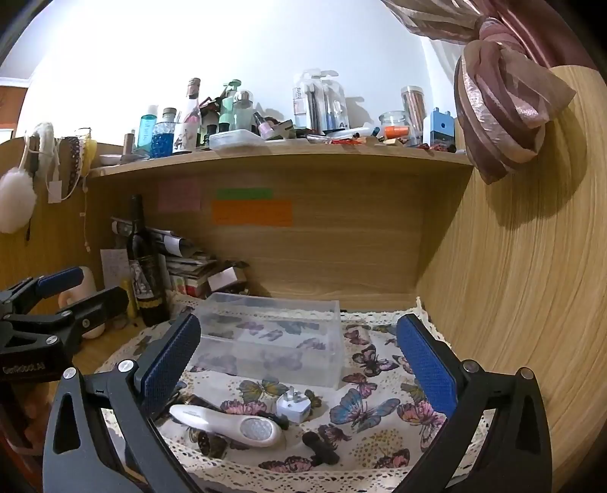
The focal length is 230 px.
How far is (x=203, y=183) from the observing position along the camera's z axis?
546 mm

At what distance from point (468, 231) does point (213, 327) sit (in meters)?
0.519

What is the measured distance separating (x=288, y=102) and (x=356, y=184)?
268mm

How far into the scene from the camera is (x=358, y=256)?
21.51 inches

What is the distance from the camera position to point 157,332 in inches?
16.02

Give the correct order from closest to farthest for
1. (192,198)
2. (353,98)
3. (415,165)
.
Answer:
1. (415,165)
2. (353,98)
3. (192,198)

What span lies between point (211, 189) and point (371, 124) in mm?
426

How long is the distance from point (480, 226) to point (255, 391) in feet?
1.353

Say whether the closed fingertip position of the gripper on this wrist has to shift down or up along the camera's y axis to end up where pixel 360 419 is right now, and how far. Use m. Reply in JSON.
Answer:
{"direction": "down", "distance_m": 0.183}

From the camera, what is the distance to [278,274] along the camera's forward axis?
579 mm

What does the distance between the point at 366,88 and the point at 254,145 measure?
381mm

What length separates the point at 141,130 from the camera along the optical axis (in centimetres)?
41.0

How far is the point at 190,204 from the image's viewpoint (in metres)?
0.562

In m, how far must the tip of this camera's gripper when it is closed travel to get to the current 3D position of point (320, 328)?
0.366

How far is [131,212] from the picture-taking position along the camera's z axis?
1.302 feet

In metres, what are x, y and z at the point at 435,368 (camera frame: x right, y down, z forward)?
(0.051, 0.043, 0.068)

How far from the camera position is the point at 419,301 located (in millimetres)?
453

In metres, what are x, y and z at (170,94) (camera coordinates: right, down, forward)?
(-0.384, -0.476, 0.511)

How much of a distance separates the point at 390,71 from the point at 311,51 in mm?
217

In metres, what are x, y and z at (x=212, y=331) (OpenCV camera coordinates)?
(-0.175, 0.165, 0.440)

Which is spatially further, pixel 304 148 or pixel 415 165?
pixel 415 165

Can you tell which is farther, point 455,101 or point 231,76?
point 231,76

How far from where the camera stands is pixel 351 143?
29.3 cm

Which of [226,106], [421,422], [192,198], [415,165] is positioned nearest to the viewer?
[421,422]

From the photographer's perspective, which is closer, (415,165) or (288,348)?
(288,348)

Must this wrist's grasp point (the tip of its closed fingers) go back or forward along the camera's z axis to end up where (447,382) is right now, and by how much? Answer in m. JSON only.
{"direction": "back", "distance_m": 0.071}

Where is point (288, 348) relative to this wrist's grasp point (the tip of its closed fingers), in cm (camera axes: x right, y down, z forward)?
(-1.3, 9.4, 16.5)
